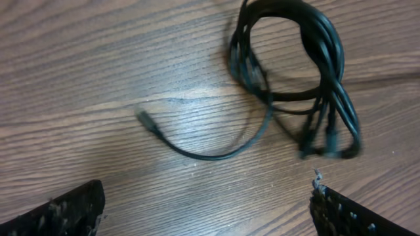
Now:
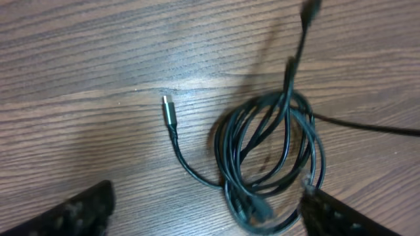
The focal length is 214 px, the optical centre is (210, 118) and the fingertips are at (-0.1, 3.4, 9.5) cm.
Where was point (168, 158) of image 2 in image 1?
[177, 160]
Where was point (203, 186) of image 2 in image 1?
[209, 185]
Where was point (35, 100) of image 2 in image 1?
[64, 112]
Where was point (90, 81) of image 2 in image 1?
[109, 94]
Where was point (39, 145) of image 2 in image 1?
[67, 150]
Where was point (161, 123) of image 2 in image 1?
[170, 129]
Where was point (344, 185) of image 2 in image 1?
[344, 184]
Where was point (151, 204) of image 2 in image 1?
[162, 202]
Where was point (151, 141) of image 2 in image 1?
[162, 145]
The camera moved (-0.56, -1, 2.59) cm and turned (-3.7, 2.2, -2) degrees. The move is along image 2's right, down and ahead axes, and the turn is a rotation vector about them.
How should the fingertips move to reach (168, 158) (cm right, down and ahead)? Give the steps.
Same point in image 1: (177, 160)
Lens distortion: small
Corrected for the turn = (177, 160) rotated by (3.7, -2.2, 2) degrees = (168, 145)
Shift in y = 145 - 158 = -13 px
Pixels from centre = 145 - 118 = 27 px
Depth = (focal length * move down - pixels from centre * move ahead) / shift = (214 * (-1) - 27 * 2.59) / (-13) = (-214 - 69.93) / (-13) = -283.93 / (-13) = 21.8 cm
Right of the camera = (x - centre x) * depth / focal length = (168 - 210) * 21.8 / 214 = -4.3 cm
Down from the camera = (y - centre y) * depth / focal length = (158 - 118) * 21.8 / 214 = 4.1 cm
From the fingertips = (right, down, depth) - fingertips = (-4.3, 4.1, 21.8) - (-0.1, 3.4, 9.5) = (-4.2, 0.7, 12.3) cm
Would closing now pinch that exact spot? no
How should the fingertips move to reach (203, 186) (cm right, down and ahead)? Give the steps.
Same point in image 1: (209, 185)
Lens distortion: small
Corrected for the turn = (209, 185) rotated by (3.7, -2.2, 2) degrees = (199, 170)
Shift in y = 170 - 186 = -16 px
Pixels from centre = 170 - 118 = 52 px
Depth = (focal length * move down - pixels from centre * move ahead) / shift = (214 * (-1) - 52 * 2.59) / (-16) = (-214 - 134.68) / (-16) = -348.68 / (-16) = 21.8 cm
Right of the camera = (x - centre x) * depth / focal length = (203 - 210) * 21.8 / 214 = -0.7 cm
Down from the camera = (y - centre y) * depth / focal length = (186 - 118) * 21.8 / 214 = 6.9 cm
From the fingertips = (right, down, depth) - fingertips = (-0.7, 6.9, 21.8) - (-0.1, 3.4, 9.5) = (-0.6, 3.5, 12.3) cm
Would closing now pinch that exact spot? no
